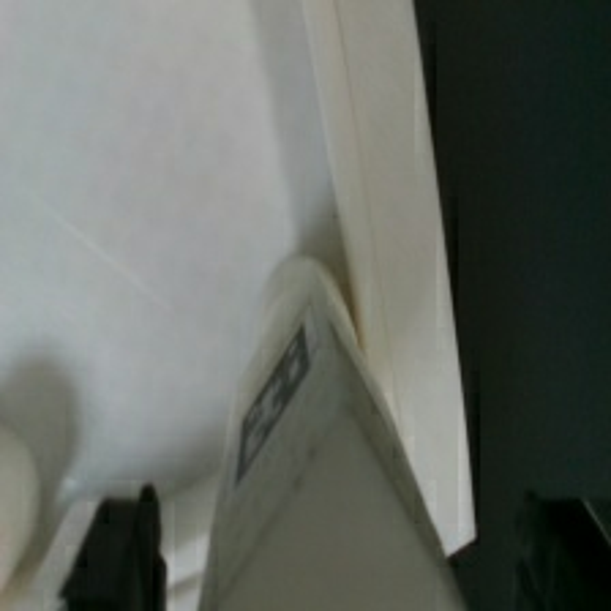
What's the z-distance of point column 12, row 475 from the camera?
14.7 cm
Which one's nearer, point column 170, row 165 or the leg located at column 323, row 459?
the leg located at column 323, row 459
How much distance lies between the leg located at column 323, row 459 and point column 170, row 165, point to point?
10.2 cm
